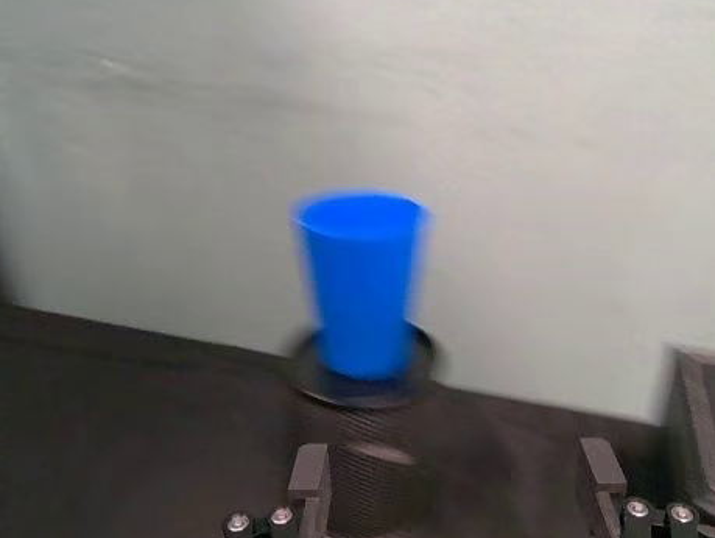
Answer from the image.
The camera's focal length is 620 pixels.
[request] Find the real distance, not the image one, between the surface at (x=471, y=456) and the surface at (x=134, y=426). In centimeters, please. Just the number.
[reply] 22.8
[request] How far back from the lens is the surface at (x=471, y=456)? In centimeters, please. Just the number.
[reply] 39.5
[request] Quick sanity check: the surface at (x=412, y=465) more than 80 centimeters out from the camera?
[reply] No
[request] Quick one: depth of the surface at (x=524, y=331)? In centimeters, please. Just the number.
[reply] 75.9
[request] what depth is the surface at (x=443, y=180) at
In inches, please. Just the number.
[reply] 28.0
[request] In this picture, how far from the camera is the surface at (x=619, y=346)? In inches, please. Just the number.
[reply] 28.6
